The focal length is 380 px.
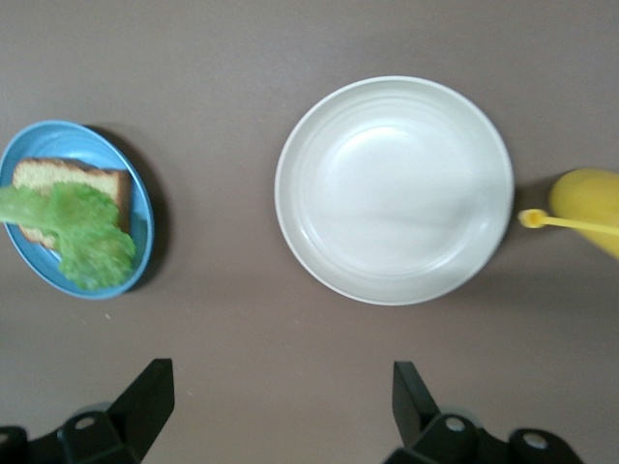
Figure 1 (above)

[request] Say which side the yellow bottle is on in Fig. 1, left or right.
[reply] Right.
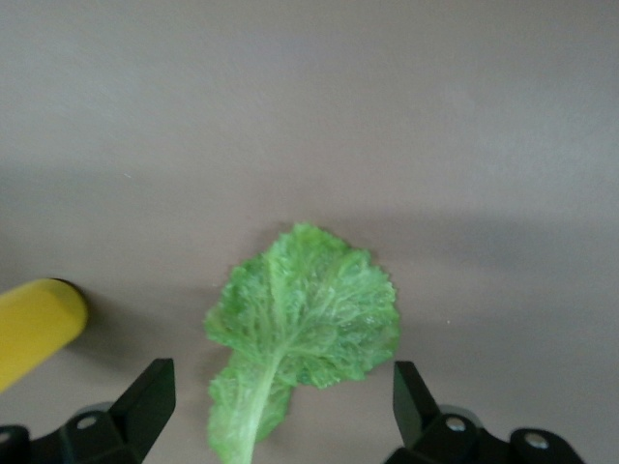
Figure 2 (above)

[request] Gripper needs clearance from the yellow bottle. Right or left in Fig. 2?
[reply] Right.
